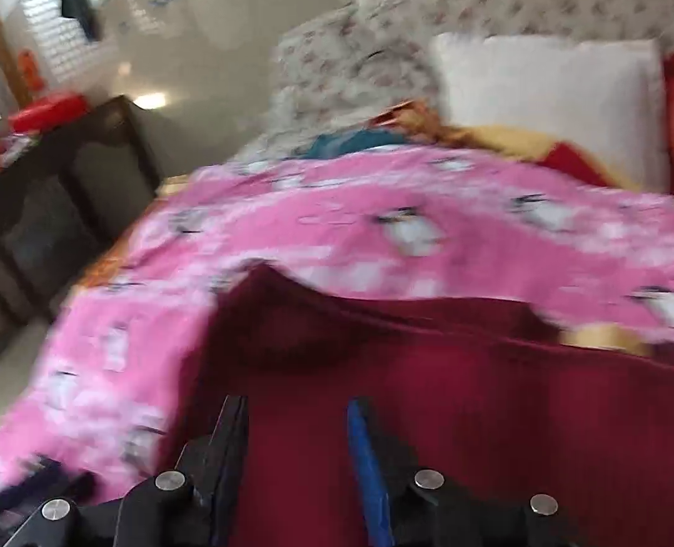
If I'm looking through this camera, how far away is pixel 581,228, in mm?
258 millimetres
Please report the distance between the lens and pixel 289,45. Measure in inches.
30 inches
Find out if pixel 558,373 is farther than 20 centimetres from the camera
No
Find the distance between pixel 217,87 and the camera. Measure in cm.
119 centimetres
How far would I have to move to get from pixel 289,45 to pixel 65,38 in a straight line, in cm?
142 centimetres
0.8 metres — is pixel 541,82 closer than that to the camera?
Yes
